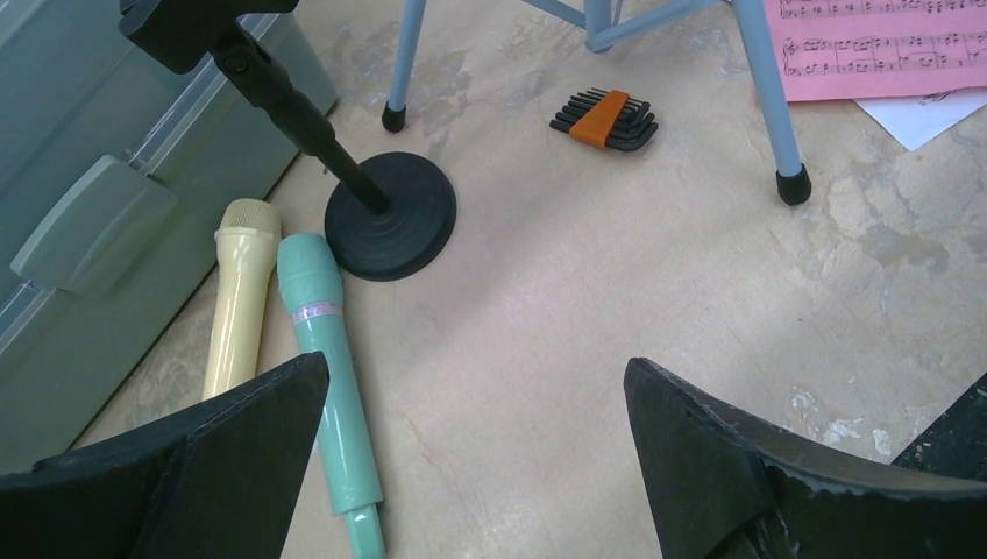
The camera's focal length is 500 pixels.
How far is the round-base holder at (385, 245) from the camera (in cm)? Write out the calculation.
Physical size ~ 10.9 cm
Edges: (340, 265), (440, 170)
Size in the image = sqrt((440 - 340)**2 + (265 - 170)**2) = 138 px
Distance = focal length * physical size / size in the image = 500 * 10.9 / 138 = 39.5 cm
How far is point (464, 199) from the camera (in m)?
0.40
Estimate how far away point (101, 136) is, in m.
0.32
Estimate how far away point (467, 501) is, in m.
0.33
